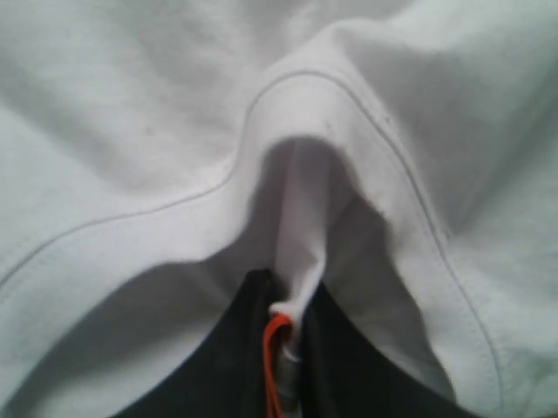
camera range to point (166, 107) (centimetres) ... 11.9
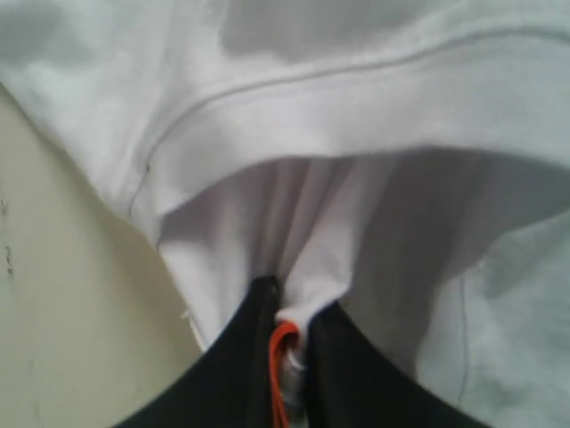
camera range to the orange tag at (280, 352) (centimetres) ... 8.8
